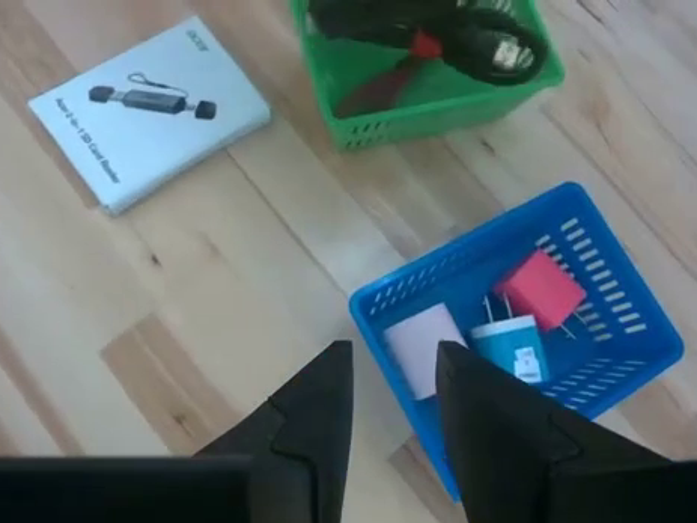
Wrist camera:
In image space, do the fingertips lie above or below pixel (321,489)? Above.
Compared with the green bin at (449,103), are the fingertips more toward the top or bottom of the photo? Bottom.
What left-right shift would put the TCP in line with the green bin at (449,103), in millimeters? right: 47
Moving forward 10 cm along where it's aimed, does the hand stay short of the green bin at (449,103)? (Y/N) Y.
